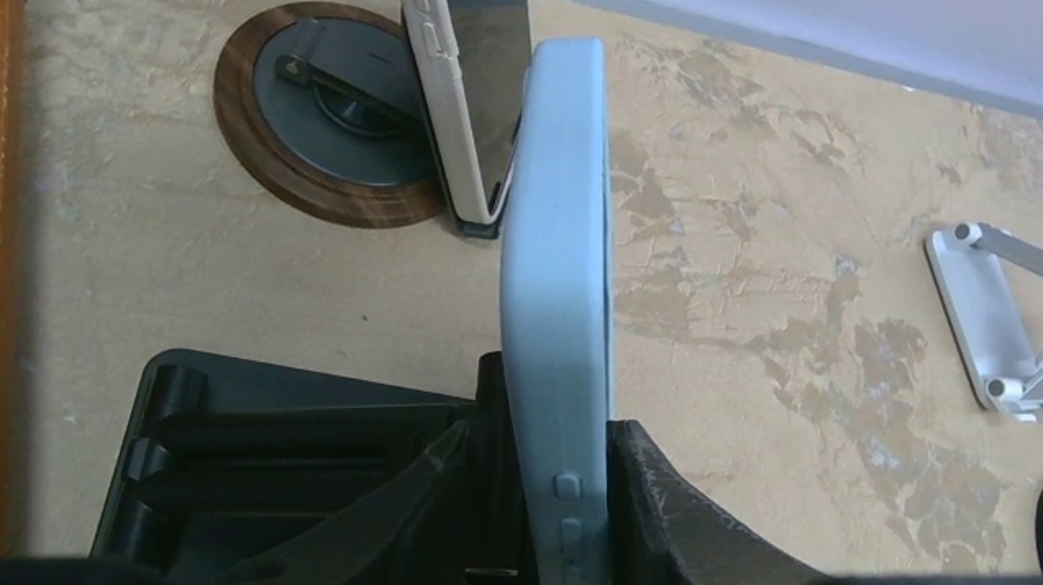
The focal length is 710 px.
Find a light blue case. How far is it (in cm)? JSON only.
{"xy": [555, 261], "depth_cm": 8.6}
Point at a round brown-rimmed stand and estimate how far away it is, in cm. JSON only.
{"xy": [338, 156], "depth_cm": 23.8}
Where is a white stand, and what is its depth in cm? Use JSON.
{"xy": [1019, 380], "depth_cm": 38.1}
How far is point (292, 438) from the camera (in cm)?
14.5
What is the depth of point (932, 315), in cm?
39.9
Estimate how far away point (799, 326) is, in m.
0.338
